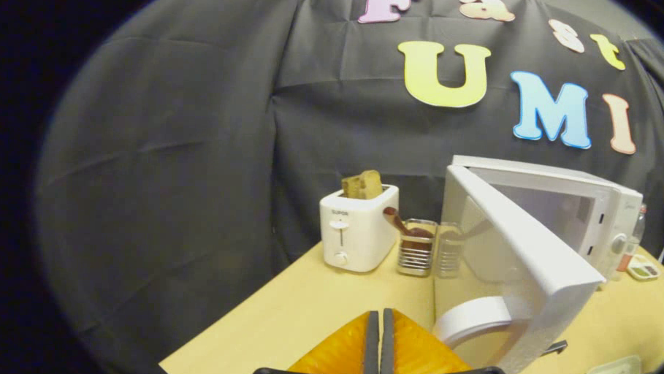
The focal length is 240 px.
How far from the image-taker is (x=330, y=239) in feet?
1.656

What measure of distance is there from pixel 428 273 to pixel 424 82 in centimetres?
73.9

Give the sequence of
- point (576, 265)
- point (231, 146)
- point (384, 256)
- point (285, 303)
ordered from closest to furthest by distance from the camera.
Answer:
1. point (576, 265)
2. point (285, 303)
3. point (384, 256)
4. point (231, 146)

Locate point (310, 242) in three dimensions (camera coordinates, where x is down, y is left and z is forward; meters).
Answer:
(0.260, 0.097, 0.943)

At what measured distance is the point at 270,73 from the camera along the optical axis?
83.1 centimetres

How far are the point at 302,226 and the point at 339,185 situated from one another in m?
0.253

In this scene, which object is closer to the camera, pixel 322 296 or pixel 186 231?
pixel 322 296

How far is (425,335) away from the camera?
0.293 ft

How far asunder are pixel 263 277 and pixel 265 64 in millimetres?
946

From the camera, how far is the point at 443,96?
2.389 ft

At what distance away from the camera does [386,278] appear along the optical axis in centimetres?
47.2

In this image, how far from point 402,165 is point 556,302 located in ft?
2.557

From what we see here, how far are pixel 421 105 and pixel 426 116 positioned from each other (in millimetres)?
50

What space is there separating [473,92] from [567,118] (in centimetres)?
42.9

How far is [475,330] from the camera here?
79 millimetres

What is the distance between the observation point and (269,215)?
893mm

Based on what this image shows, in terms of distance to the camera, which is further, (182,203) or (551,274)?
(182,203)

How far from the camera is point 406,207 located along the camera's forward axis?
2.645 feet

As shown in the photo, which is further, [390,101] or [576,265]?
[390,101]

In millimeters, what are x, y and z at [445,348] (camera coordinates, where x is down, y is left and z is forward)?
(85, -48, 74)

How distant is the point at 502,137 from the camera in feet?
2.219

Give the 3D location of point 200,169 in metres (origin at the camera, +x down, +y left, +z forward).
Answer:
(-0.070, 0.404, 0.628)

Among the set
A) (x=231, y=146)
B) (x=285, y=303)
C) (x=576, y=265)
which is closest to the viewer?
(x=576, y=265)
